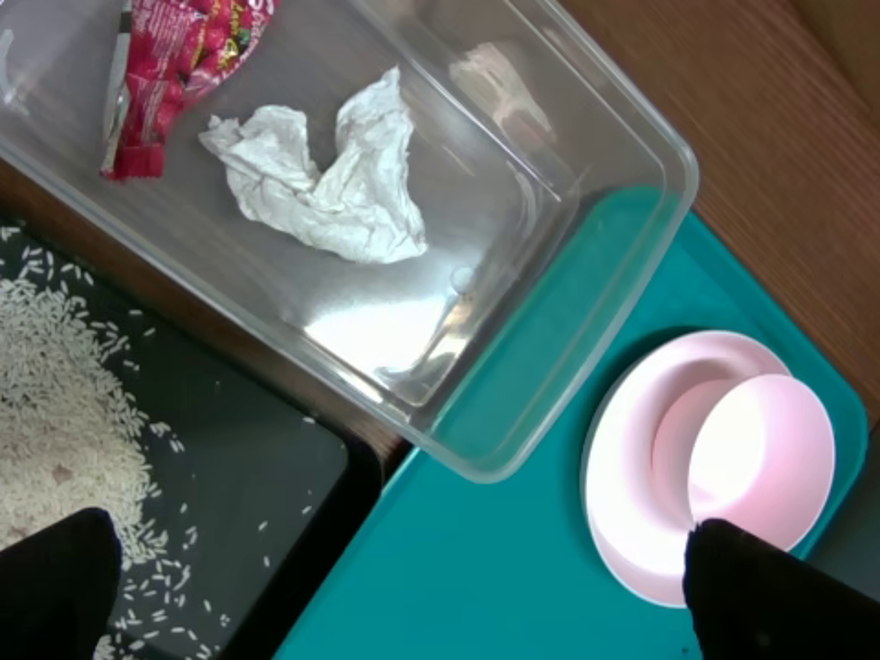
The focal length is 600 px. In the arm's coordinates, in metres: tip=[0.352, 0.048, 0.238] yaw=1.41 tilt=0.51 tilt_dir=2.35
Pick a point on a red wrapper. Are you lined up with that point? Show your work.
Red wrapper: pixel (189, 39)
Where the gripper would land: (264, 369)
Gap right in the image ≈ -0.038 m
Gap up in the image ≈ 0.160 m
Image right, in the arm's axes = (cos(yaw), sin(yaw)) = (cos(1.41), sin(1.41)) = (0.160, 0.987)
Image up, in the arm's axes = (-sin(yaw), cos(yaw)) = (-0.987, 0.160)
Move = gap right × image right + gap up × image up = -0.038 × (0.160, 0.987) + 0.160 × (-0.987, 0.160) = (-0.164, -0.012) m
Target = tip + move = (0.352, 0.048) + (-0.164, -0.012) = (0.188, 0.036) m
Length of the move = √((-0.164)² + (-0.012)²) = 0.164 m
Lined up (within 0.02 m)? 0.164 ≥ 0.02, so no
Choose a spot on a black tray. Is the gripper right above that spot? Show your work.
Black tray: pixel (266, 466)
Where the gripper would land: (264, 369)
Gap right in the image ≈ 0.001 m
Gap up in the image ≈ -0.054 m
Image right, in the arm's axes = (cos(yaw), sin(yaw)) = (cos(1.41), sin(1.41)) = (0.160, 0.987)
Image up, in the arm's axes = (-sin(yaw), cos(yaw)) = (-0.987, 0.160)
Move = gap right × image right + gap up × image up = 0.001 × (0.160, 0.987) + (-0.054) × (-0.987, 0.160) = (0.053, -0.008) m
Target = tip + move = (0.352, 0.048) + (0.053, -0.008) = (0.405, 0.040) m
Length of the move = √(0.053² + (-0.008)²) = 0.054 m
Lined up (within 0.02 m)? 0.054 ≥ 0.02, so no
